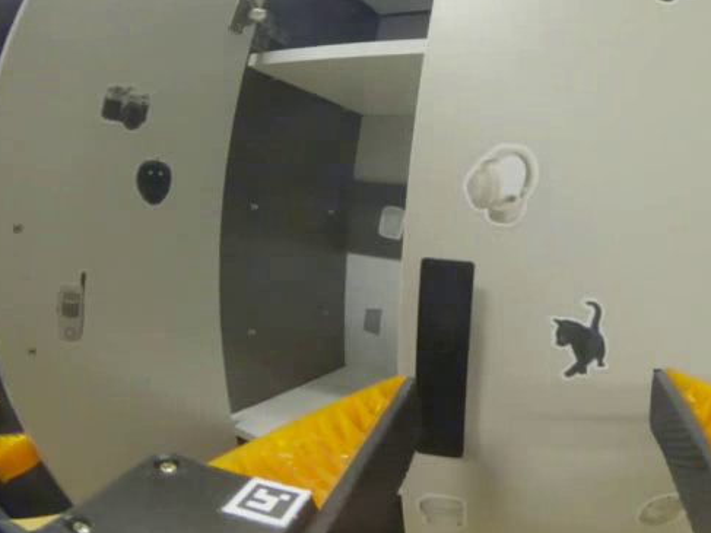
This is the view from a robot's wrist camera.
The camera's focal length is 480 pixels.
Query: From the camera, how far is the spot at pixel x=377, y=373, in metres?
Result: 0.728 metres or so.
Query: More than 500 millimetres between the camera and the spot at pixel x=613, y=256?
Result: Nope
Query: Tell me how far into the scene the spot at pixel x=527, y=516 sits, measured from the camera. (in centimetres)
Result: 32.1 centimetres from the camera.
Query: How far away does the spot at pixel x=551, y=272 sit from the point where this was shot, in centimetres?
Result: 28.4 centimetres from the camera.
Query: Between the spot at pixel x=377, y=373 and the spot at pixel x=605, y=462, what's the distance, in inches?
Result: About 18.1 inches.
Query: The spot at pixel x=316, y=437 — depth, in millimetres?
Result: Approximately 128 millimetres.
